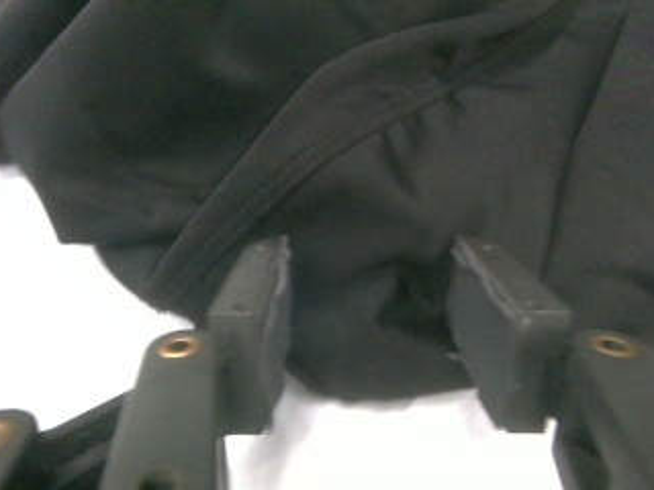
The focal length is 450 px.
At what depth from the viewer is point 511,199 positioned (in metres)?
0.108

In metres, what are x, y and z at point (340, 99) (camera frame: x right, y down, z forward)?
(0.003, -0.031, 0.094)

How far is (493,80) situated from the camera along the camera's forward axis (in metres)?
0.109

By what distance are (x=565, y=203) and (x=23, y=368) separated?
0.469 ft

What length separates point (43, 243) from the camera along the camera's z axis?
124 millimetres

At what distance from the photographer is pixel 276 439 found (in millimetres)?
103

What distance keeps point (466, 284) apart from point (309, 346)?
0.035 metres

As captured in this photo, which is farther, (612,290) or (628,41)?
(628,41)

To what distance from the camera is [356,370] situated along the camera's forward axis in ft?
0.302

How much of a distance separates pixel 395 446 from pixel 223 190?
0.230ft

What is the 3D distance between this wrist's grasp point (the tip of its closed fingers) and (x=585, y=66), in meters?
0.085

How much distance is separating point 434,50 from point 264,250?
0.058 meters

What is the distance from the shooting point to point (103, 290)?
0.375ft

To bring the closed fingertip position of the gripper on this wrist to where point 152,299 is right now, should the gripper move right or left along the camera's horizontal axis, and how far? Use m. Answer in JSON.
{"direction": "left", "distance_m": 0.048}

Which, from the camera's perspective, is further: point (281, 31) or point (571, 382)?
point (281, 31)

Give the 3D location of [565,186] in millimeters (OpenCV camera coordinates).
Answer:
(63, -15, 117)

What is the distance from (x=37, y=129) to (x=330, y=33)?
0.068 meters

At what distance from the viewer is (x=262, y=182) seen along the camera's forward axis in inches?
3.65

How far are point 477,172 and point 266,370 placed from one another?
66 mm

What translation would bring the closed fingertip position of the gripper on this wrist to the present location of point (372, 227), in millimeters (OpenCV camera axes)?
(0, -11, -16)

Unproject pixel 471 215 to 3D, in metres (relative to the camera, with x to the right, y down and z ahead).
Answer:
(0.033, -0.007, 0.102)

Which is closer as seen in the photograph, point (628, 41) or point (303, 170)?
point (303, 170)

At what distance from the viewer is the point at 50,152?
99mm

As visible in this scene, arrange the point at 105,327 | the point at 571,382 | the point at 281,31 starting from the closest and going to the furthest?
the point at 571,382 < the point at 281,31 < the point at 105,327

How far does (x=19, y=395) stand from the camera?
0.105 meters

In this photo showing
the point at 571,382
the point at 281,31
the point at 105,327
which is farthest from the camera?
the point at 105,327

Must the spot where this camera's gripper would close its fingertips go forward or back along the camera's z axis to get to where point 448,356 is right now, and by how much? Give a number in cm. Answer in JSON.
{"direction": "back", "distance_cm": 1.9}
